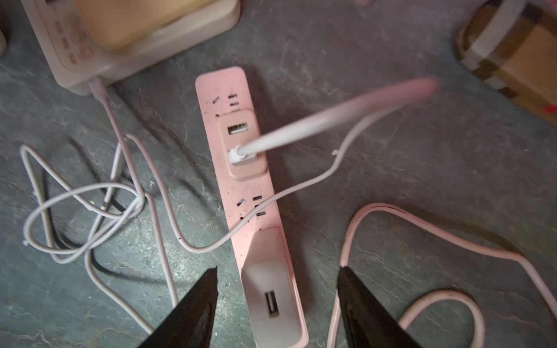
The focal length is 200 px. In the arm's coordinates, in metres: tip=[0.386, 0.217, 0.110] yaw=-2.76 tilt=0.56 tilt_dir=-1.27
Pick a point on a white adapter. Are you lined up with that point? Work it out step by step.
White adapter: pixel (268, 301)
Where the gripper would land: (275, 273)
Gap right in the image ≈ -0.003 m
Gap up in the image ≈ -0.014 m
Image right, in the arm's axes = (cos(yaw), sin(yaw)) = (cos(-2.76), sin(-2.76)) = (-0.928, -0.372)
Image up, in the arm's axes = (-sin(yaw), cos(yaw)) = (0.372, -0.928)
Move = gap right × image right + gap up × image up = -0.003 × (-0.928, -0.372) + (-0.014) × (0.372, -0.928) = (-0.002, 0.014) m
Target = tip + move = (0.386, 0.217) + (-0.002, 0.014) = (0.384, 0.231) m
Distance to move = √((-0.002)² + 0.014²) = 0.014 m
Lined up (within 0.02 m)? 0.014 < 0.02, so yes
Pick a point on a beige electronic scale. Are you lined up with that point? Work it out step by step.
Beige electronic scale: pixel (180, 33)
Where the gripper would land: (275, 273)
Gap right in the image ≈ -0.085 m
Gap up in the image ≈ 0.173 m
Image right, in the arm's axes = (cos(yaw), sin(yaw)) = (cos(-2.76), sin(-2.76)) = (-0.928, -0.372)
Image up, in the arm's axes = (-sin(yaw), cos(yaw)) = (0.372, -0.928)
Move = gap right × image right + gap up × image up = -0.085 × (-0.928, -0.372) + 0.173 × (0.372, -0.928) = (0.143, -0.129) m
Target = tip + move = (0.386, 0.217) + (0.143, -0.129) = (0.529, 0.088) m
Distance to move = √(0.143² + (-0.129)²) = 0.193 m
Lined up (within 0.02 m)? 0.193 ≥ 0.02, so no
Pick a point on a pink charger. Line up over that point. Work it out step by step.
Pink charger: pixel (250, 170)
Where the gripper would land: (275, 273)
Gap right in the image ≈ -0.015 m
Gap up in the image ≈ 0.053 m
Image right, in the arm's axes = (cos(yaw), sin(yaw)) = (cos(-2.76), sin(-2.76)) = (-0.928, -0.372)
Image up, in the arm's axes = (-sin(yaw), cos(yaw)) = (0.372, -0.928)
Move = gap right × image right + gap up × image up = -0.015 × (-0.928, -0.372) + 0.053 × (0.372, -0.928) = (0.034, -0.044) m
Target = tip + move = (0.386, 0.217) + (0.034, -0.044) = (0.420, 0.173) m
Distance to move = √(0.034² + (-0.044)²) = 0.056 m
Lined up before moving (within 0.02 m)? 0.056 ≥ 0.02, so no
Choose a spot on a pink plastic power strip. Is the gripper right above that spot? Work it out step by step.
Pink plastic power strip: pixel (229, 87)
Where the gripper would land: (275, 273)
Gap right in the image ≈ -0.038 m
Gap up in the image ≈ 0.124 m
Image right, in the arm's axes = (cos(yaw), sin(yaw)) = (cos(-2.76), sin(-2.76)) = (-0.928, -0.372)
Image up, in the arm's axes = (-sin(yaw), cos(yaw)) = (0.372, -0.928)
Move = gap right × image right + gap up × image up = -0.038 × (-0.928, -0.372) + 0.124 × (0.372, -0.928) = (0.081, -0.101) m
Target = tip + move = (0.386, 0.217) + (0.081, -0.101) = (0.467, 0.116) m
Distance to move = √(0.081² + (-0.101)²) = 0.129 m
Lined up (within 0.02 m)? 0.129 ≥ 0.02, so no
